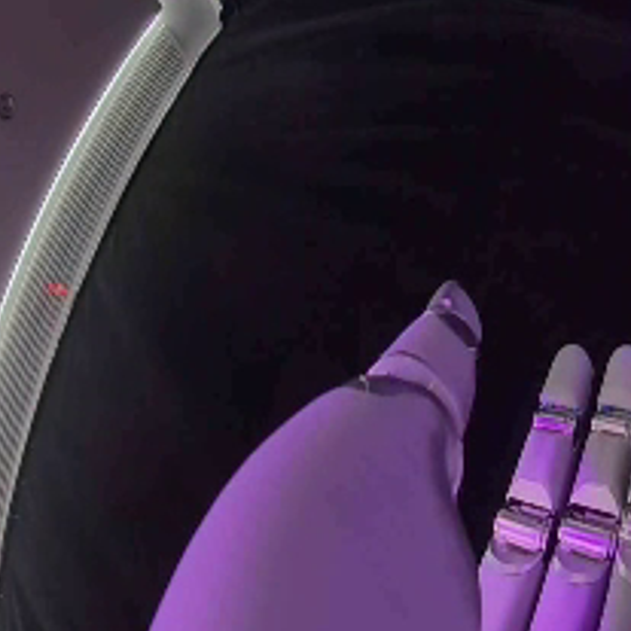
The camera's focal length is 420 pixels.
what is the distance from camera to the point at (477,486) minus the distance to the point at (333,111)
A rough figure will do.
-47 centimetres
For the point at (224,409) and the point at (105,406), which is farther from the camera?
the point at (105,406)
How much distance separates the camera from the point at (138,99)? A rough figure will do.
135 centimetres
